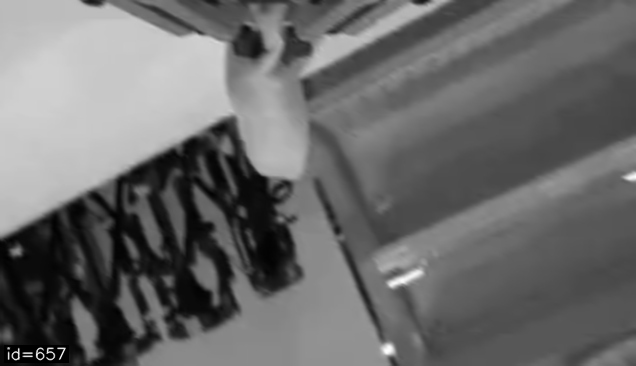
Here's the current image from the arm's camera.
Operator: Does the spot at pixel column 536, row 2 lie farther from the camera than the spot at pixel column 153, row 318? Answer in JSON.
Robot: {"result": false}
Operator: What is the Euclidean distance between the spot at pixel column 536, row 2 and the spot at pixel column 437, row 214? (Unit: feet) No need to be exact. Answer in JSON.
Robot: {"result_ft": 2}
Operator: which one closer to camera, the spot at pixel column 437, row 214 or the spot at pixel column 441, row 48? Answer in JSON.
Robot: {"result": "spot at pixel column 441, row 48"}
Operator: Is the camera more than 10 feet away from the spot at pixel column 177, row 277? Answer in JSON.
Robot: {"result": false}
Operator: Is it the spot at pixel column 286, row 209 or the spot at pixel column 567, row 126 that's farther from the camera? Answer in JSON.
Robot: {"result": "spot at pixel column 286, row 209"}
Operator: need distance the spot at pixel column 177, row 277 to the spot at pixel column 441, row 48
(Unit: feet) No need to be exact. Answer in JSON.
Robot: {"result_ft": 3}
